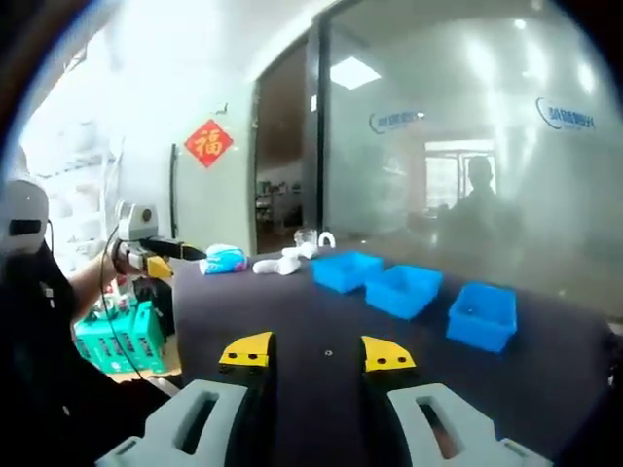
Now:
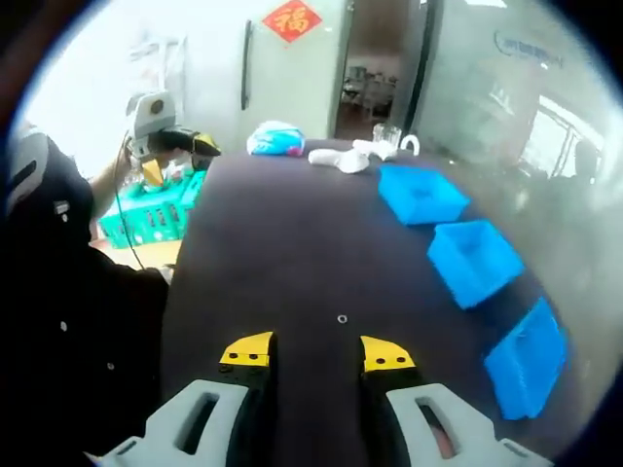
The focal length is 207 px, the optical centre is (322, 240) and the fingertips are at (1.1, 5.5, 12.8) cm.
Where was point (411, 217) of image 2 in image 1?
[346, 286]
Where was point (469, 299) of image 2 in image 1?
[411, 312]
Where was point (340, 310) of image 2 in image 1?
[325, 348]
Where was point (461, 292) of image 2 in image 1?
[403, 311]
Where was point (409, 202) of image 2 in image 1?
[340, 276]
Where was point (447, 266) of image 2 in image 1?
[384, 301]
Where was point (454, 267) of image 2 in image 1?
[388, 298]
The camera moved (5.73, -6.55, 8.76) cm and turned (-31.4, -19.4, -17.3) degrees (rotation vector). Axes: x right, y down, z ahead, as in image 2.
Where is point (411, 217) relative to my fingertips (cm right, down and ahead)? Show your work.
In image 1: (346, 286)
Lens distortion: too large to triangulate
Depth by eye ≈ 31.9 cm
Right of the camera ≈ 14.8 cm
Down from the camera ≈ -3.8 cm
From the fingertips = (right, down, depth) - fingertips = (14.8, -3.8, 31.9) - (1.1, 5.5, 12.8) = (13.7, -9.3, 19.1) cm
Between the fingers? no
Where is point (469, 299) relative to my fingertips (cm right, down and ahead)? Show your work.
In image 1: (411, 312)
Lens distortion: large, but it mostly cancels out here
Without the rotation = (411, 312) rotated by (31.4, 19.4, 17.3) degrees = (487, 237)
Parallax in y = 237 - 299 = -62 px
Pixels from centre = 237 - 240 = -3 px
Depth = (focal length × move down - pixels from centre × move ahead) / parallax = (207 × (-6.55) - (-3) × 8.76) / (-62) = (-1355.85 - (-26.28)) / (-62) = -1329.57 / (-62) = 21.4 cm
Right of the camera ≈ 19.5 cm
Down from the camera ≈ 7.8 cm
From the fingertips = (right, down, depth) - fingertips = (19.5, 7.8, 21.4) - (1.1, 5.5, 12.8) = (18.4, 2.3, 8.6) cm
Between the fingers? no
